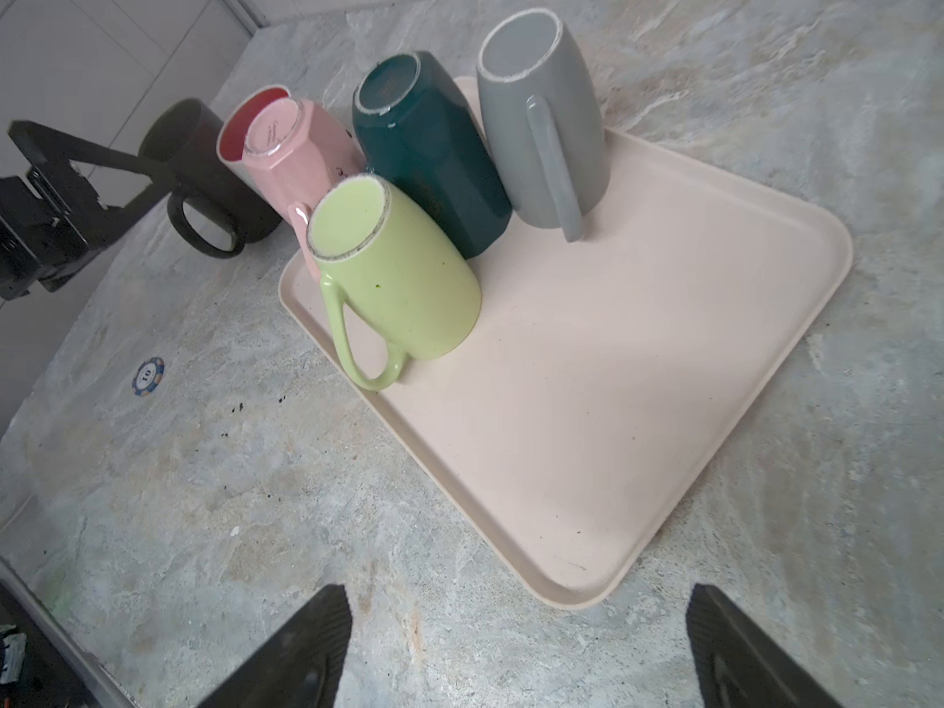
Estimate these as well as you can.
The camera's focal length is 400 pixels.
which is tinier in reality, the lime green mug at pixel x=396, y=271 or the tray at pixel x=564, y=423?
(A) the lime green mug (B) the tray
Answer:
(A)
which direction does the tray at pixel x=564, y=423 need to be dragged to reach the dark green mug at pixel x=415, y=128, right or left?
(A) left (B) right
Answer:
(A)
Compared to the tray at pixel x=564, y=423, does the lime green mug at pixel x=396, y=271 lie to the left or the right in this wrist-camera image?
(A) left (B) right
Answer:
(A)
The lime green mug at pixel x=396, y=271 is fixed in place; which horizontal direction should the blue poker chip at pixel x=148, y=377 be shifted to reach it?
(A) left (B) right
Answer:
(B)
